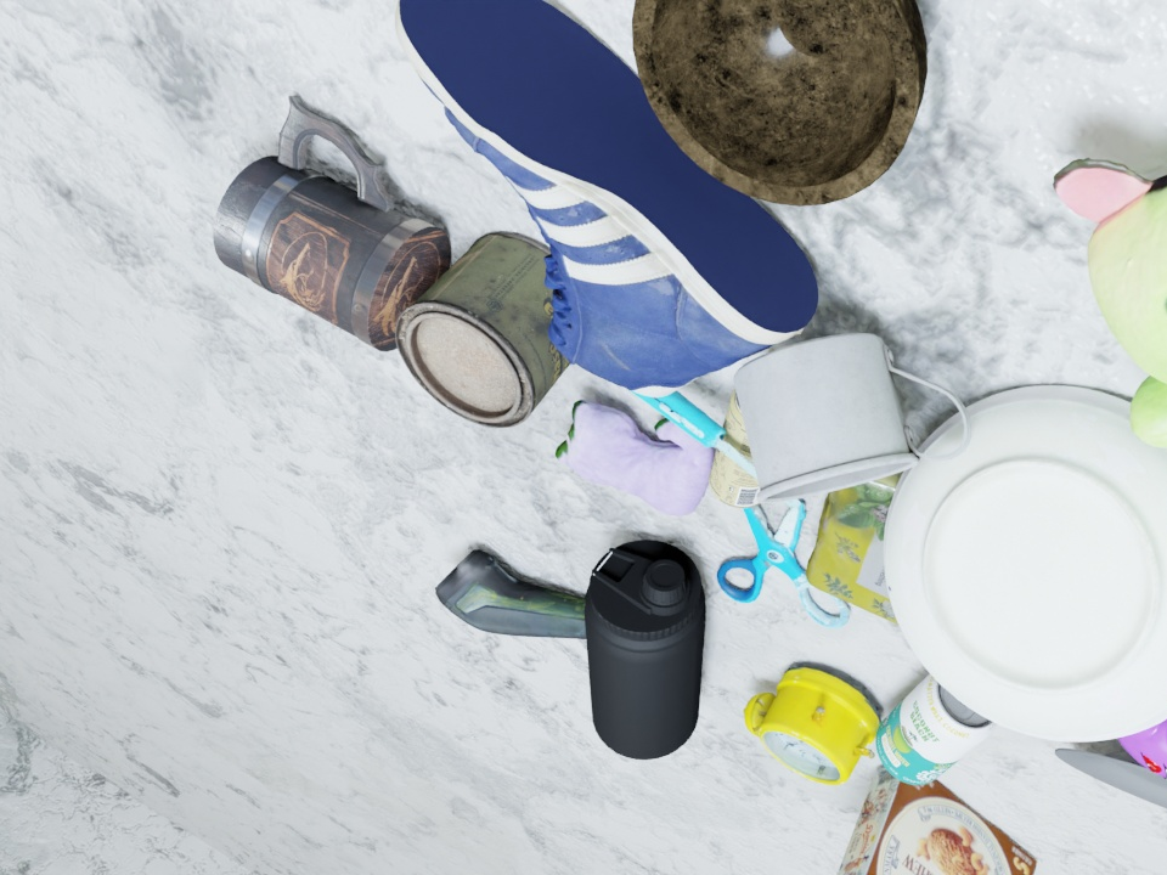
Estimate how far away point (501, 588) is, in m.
0.868
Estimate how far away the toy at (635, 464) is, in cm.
70.8
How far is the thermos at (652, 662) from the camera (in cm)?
81.9
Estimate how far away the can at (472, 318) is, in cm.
64.9
